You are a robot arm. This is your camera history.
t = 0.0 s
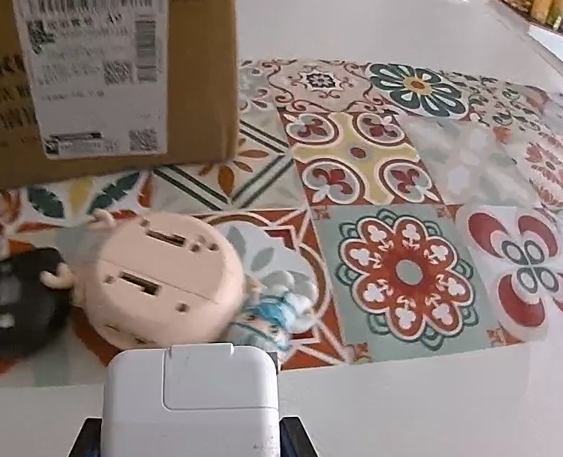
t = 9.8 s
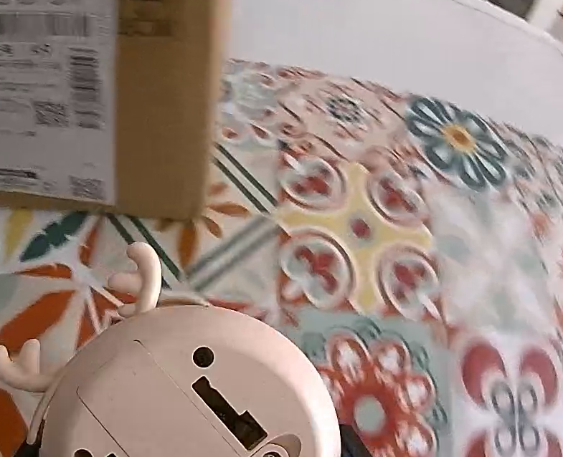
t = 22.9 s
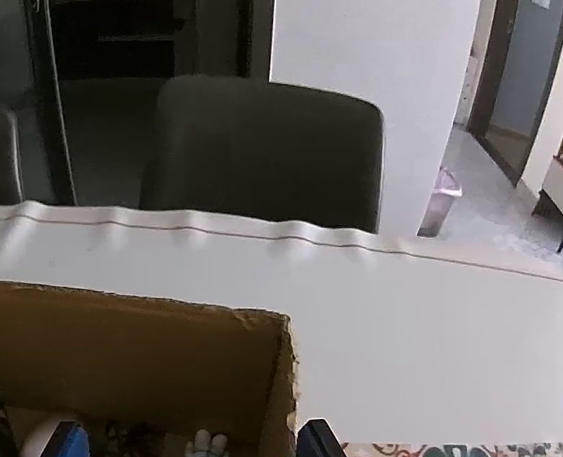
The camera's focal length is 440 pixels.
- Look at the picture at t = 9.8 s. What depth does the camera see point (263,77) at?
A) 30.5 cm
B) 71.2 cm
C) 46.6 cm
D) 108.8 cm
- A) 30.5 cm
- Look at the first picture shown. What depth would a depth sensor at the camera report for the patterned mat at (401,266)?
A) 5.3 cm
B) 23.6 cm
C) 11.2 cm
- B) 23.6 cm
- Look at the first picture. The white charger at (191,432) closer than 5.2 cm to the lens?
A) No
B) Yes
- A) No
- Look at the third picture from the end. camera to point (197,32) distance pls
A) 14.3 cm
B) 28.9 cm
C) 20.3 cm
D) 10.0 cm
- C) 20.3 cm
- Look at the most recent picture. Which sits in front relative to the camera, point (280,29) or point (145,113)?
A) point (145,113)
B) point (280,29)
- B) point (280,29)
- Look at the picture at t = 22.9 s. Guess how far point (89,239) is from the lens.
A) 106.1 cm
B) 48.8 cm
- B) 48.8 cm
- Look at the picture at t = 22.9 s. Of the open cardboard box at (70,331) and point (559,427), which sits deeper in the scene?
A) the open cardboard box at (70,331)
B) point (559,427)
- B) point (559,427)
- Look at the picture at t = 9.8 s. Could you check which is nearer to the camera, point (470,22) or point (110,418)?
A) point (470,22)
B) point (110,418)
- B) point (110,418)
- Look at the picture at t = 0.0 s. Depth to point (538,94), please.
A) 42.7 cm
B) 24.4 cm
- A) 42.7 cm
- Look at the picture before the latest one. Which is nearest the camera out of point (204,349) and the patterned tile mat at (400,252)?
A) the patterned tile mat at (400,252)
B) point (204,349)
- B) point (204,349)
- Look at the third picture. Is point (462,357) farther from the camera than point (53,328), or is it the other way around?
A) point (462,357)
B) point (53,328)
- A) point (462,357)
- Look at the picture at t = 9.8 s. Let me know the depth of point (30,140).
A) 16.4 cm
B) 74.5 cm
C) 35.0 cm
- A) 16.4 cm
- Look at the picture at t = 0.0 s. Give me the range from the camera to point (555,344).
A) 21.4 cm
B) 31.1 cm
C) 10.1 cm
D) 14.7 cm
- A) 21.4 cm
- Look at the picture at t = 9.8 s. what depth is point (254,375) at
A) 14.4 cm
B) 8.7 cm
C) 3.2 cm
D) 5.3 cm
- B) 8.7 cm
